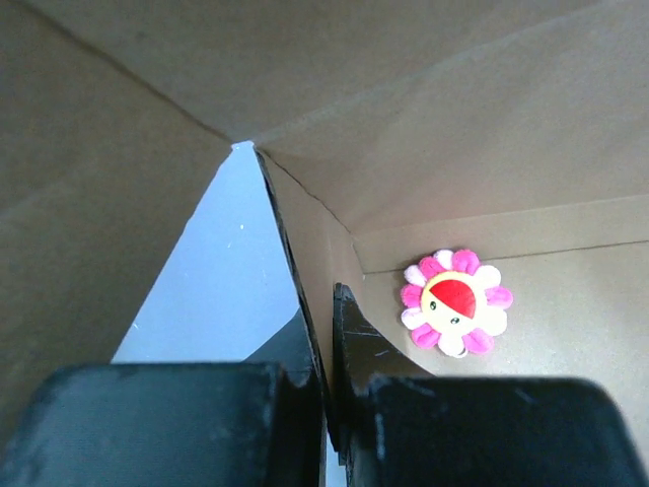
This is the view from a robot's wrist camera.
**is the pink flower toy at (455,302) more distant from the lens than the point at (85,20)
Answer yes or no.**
yes

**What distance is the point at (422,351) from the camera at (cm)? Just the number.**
25.1

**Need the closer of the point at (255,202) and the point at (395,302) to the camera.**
point at (395,302)

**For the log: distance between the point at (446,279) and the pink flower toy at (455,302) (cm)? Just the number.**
1.5

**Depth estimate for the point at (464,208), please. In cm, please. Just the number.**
22.5

